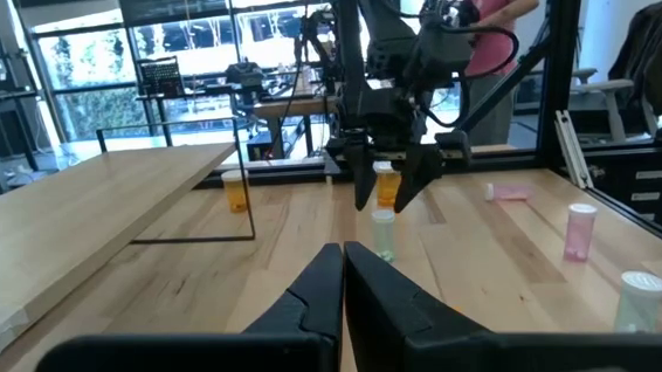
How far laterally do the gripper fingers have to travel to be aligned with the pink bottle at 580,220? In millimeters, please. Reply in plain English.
The left/right gap between the gripper fingers and the pink bottle at 580,220 measures 290 millimeters right.
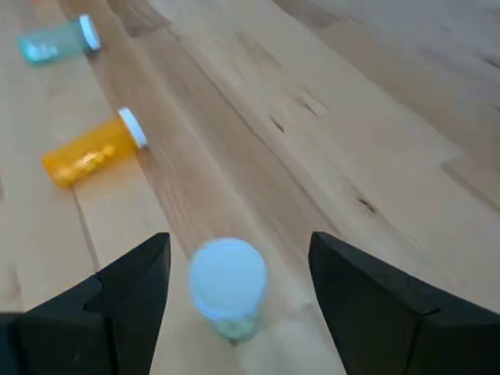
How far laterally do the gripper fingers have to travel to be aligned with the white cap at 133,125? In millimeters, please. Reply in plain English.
The left/right gap between the gripper fingers and the white cap at 133,125 measures 59 millimeters left.
